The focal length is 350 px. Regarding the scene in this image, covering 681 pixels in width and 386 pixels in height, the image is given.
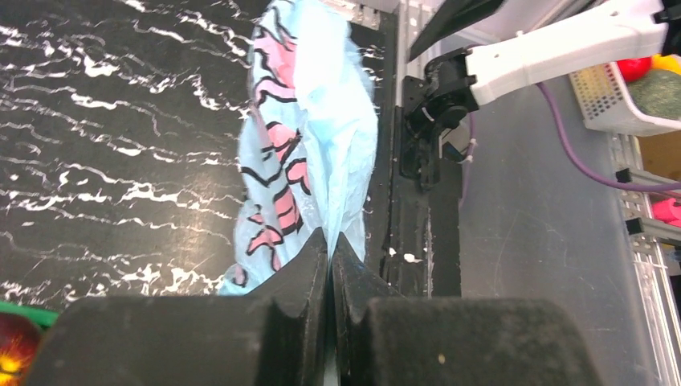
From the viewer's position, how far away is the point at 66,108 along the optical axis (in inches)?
17.28

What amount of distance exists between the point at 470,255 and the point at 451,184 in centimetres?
11.9

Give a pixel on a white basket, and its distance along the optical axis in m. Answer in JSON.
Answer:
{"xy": [618, 96], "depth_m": 0.653}

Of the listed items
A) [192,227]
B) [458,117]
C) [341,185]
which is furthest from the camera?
[458,117]

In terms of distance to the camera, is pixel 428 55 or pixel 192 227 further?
pixel 428 55

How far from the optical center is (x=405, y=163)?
0.56m

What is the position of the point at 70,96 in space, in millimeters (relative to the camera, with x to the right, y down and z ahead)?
(-343, -130, 445)

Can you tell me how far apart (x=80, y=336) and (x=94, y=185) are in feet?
1.55

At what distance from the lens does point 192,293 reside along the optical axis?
0.41 metres

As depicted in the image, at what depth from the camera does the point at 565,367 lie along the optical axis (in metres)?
0.03

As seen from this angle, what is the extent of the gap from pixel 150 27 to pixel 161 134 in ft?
0.59

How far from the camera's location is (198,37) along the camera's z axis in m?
0.53

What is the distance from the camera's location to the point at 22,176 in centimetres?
40.0

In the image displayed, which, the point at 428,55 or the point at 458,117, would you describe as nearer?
the point at 458,117

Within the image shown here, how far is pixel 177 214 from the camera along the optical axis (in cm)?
43.8

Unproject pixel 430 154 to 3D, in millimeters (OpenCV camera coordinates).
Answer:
(160, -69, 580)

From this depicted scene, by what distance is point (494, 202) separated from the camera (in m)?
0.60

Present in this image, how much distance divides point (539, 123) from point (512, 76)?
0.33 metres
